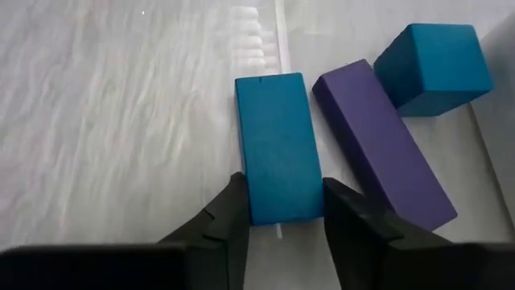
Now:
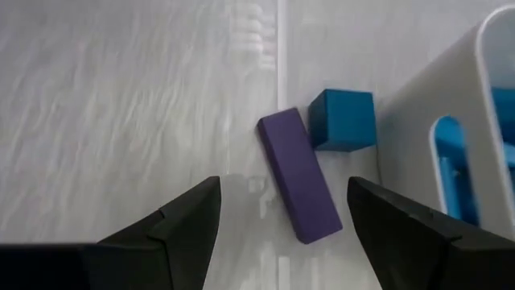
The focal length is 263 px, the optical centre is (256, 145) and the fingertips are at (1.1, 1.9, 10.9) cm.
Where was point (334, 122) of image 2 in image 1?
[429, 68]
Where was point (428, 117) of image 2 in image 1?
out of view
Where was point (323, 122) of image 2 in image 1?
[413, 69]
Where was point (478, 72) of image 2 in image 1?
out of view
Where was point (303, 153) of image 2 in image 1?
[386, 116]
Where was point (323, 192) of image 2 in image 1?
[423, 168]
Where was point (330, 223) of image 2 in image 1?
[441, 210]
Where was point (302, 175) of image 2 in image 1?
[389, 146]
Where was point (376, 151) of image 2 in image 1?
[470, 110]
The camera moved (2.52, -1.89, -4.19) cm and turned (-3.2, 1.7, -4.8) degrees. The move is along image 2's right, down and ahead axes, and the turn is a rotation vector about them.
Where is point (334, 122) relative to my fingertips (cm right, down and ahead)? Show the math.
Match in image 1: (429, 68)
Lens distortion: small
With the camera's turn undone = (429, 68) rotated by (3.2, -1.7, 4.8) degrees = (427, 68)
Shift in x = 427 − 334 = 93 px
Pixels from centre = 427 − 256 = 171 px
Depth = (focal length × move right − pixels from centre × move ahead) / shift = (263 × 2.52 − 171 × (-4.19)) / 93 = (662.76 − (-716.49)) / 93 = 1379.25 / 93 = 14.8 cm
Right of the camera = (x − centre x) × depth / focal length = (334 − 256) × 14.8 / 263 = 4.4 cm
Down from the camera = (y − centre y) × depth / focal length = (122 − 145) × 14.8 / 263 = -1.3 cm
Offset = (right, down, depth) − fingertips = (4.4, -1.3, 14.8) − (1.1, 1.9, 10.9) = (3.3, -3.2, 3.9) cm
Between the fingers? no
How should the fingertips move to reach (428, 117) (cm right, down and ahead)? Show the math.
Match in image 1: out of view, so can't triangulate
Depth ≈ 12.5 cm
Right of the camera = (x − centre x) × depth / focal length = (428 − 256) × 12.5 / 263 = 8.2 cm
Down from the camera = (y − centre y) × depth / focal length = (117 − 145) × 12.5 / 263 = -1.3 cm
Offset = (right, down, depth) − fingertips = (8.2, -1.3, 12.5) − (1.1, 1.9, 10.9) = (7.1, -3.2, 1.6) cm
Between the fingers? no
